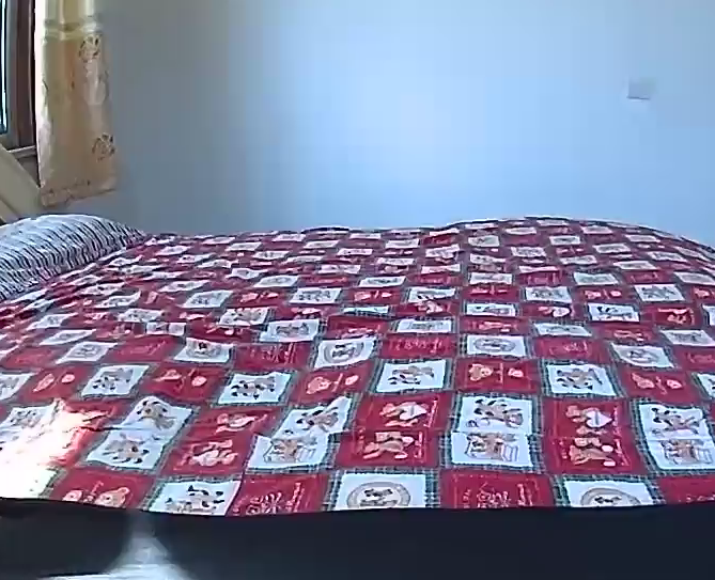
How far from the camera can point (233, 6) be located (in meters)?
2.432

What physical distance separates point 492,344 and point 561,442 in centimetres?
24.7

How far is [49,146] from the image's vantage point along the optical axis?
1.921m

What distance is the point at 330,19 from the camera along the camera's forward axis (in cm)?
241.5

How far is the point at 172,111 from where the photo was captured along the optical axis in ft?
8.416

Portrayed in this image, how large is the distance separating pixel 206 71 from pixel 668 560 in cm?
251.6

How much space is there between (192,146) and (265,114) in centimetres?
32.3

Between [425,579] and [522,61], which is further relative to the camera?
[522,61]

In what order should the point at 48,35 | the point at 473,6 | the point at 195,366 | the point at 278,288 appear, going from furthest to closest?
the point at 473,6
the point at 48,35
the point at 278,288
the point at 195,366

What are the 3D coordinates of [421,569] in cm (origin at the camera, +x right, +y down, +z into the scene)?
(4.1, 18.9, 41.5)

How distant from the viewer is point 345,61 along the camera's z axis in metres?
2.455

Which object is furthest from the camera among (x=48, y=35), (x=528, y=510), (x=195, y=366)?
(x=48, y=35)

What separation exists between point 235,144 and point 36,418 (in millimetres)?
1997

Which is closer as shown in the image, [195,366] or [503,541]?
[503,541]

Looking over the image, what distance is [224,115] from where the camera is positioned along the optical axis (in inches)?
100.52

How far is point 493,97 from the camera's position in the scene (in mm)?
2422

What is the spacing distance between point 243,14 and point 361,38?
0.483m

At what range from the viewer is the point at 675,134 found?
2.345 meters

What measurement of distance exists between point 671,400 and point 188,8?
242.4 cm

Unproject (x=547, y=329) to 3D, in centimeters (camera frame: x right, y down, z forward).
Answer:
(26.9, 5.3, 90.9)

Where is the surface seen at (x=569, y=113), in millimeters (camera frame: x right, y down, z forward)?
(779, -708, 2397)

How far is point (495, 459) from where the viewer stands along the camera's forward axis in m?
0.574

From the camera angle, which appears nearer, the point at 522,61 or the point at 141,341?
the point at 141,341
